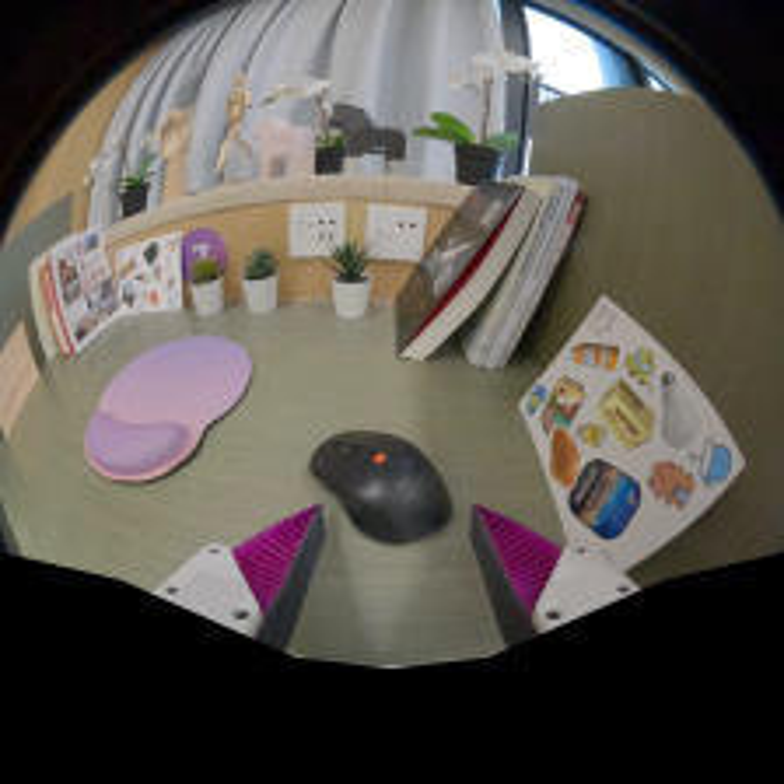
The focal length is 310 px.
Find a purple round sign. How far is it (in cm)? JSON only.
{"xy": [201, 243], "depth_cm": 41.0}
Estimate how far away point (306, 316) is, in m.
0.44
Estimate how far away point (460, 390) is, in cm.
32.8
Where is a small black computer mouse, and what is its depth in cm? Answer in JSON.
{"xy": [390, 491], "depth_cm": 18.3}
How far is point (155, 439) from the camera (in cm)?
20.5
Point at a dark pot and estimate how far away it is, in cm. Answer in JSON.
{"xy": [474, 166], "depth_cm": 37.6}
